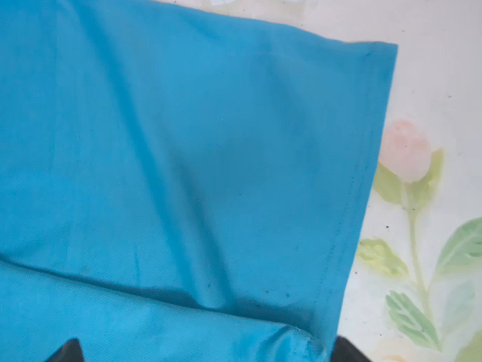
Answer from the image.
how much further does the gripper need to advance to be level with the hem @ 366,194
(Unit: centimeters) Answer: 12.6 cm
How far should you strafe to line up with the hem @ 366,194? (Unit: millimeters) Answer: Right: 127 mm
